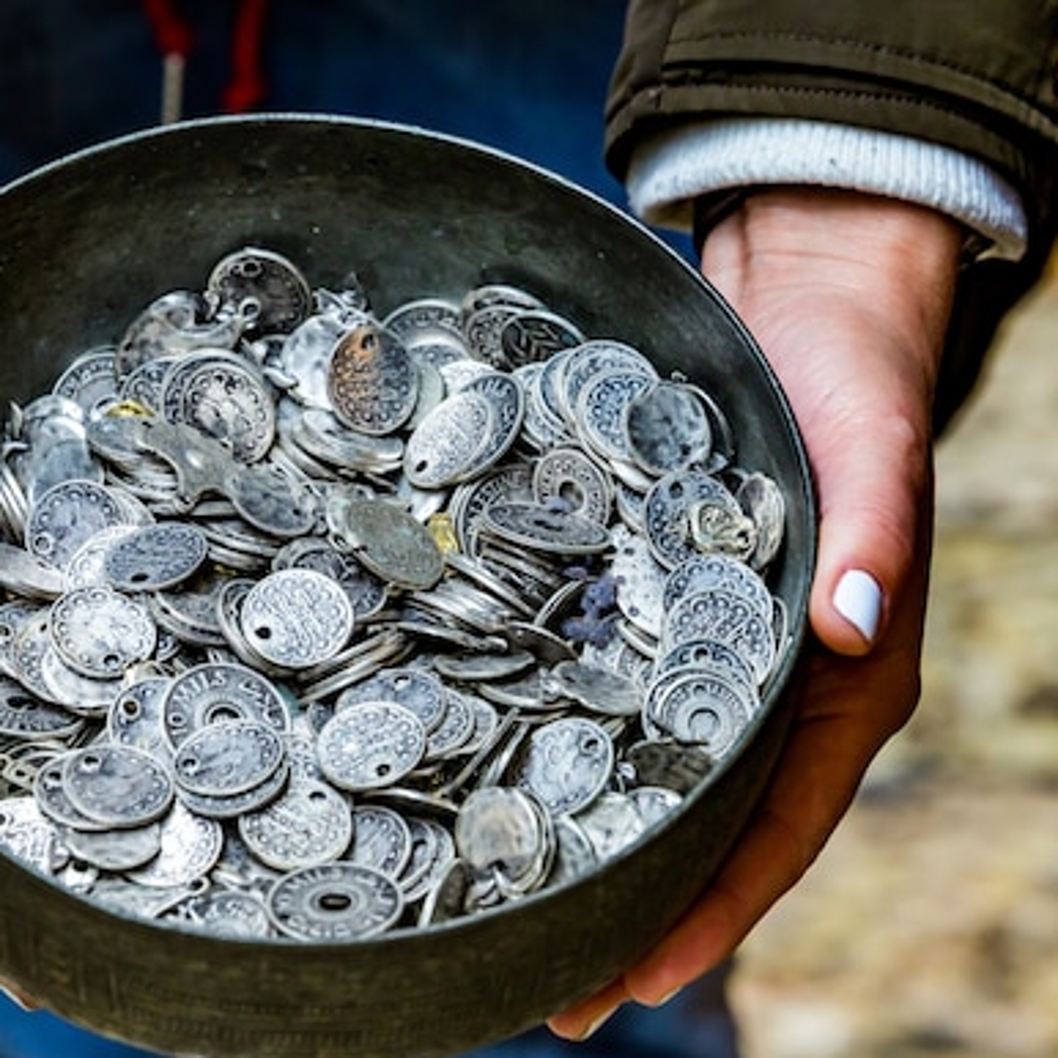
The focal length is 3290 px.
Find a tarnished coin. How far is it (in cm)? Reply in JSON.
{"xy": [335, 903], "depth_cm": 65.1}
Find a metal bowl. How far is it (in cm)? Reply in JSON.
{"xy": [86, 297], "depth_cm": 74.9}
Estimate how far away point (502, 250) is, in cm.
74.5
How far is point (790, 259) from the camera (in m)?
0.74
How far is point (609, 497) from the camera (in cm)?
72.6
